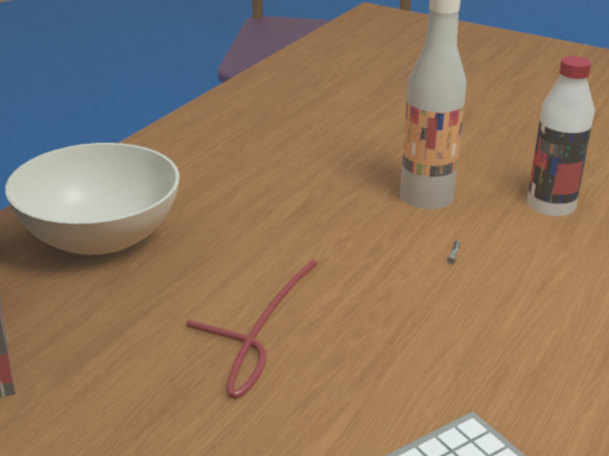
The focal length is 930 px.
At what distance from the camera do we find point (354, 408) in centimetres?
73.5

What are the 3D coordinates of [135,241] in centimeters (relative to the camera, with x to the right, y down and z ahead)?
(-16.4, 1.4, 90.5)

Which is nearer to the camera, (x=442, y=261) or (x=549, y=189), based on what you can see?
(x=442, y=261)

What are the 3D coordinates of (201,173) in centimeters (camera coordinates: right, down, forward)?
(-11.9, -6.3, 107.1)

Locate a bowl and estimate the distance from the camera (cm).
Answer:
(94, 196), 99.1 cm

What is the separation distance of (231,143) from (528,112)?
40.3cm

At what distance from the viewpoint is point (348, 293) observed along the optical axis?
0.869 m

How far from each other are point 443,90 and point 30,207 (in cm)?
43.4

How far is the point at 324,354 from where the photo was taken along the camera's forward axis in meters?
0.792

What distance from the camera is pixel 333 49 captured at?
142.4 centimetres

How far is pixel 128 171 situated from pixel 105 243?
139 millimetres

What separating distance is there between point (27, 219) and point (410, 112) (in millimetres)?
397

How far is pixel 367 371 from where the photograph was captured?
2.540 ft

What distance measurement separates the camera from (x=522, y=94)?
4.219 feet

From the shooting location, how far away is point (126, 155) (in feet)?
3.252

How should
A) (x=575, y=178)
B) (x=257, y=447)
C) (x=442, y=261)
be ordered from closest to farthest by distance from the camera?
(x=257, y=447), (x=442, y=261), (x=575, y=178)

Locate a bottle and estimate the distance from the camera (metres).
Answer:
(434, 111), 0.948 metres

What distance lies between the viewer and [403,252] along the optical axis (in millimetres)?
933

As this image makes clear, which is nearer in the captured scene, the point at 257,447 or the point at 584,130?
the point at 257,447
